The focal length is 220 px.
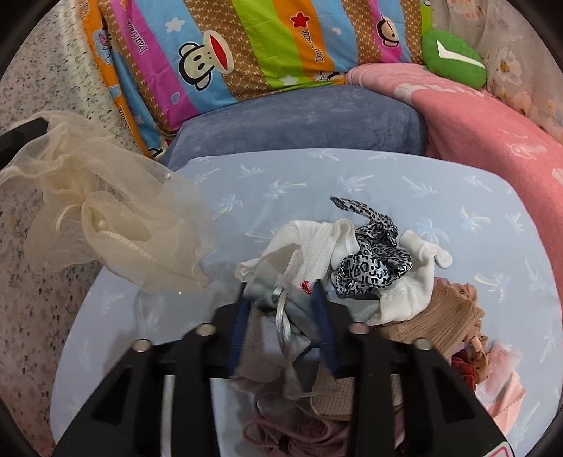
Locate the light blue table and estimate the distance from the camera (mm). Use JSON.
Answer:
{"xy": [387, 175], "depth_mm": 264}

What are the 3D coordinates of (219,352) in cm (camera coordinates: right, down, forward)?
(-2.2, 4.0, 6.5)

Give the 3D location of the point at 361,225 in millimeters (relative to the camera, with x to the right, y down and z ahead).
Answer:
(83, -12, 220)

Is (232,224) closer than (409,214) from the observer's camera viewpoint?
No

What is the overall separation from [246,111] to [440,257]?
0.660m

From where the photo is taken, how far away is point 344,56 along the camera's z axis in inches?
24.31

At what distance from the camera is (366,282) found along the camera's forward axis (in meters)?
0.138

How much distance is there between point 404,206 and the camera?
0.736 feet

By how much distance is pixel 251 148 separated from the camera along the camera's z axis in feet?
1.451

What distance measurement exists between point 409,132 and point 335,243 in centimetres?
54.0

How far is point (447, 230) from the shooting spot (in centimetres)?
19.1

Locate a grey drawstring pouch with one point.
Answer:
(299, 304)

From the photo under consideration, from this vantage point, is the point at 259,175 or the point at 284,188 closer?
the point at 284,188

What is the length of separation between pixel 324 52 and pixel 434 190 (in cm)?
72.4

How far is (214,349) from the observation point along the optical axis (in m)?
0.067

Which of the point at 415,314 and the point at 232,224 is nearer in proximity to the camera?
the point at 415,314

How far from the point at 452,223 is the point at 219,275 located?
0.266 metres

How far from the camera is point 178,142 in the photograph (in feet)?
1.817

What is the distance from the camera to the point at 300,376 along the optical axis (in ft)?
0.451
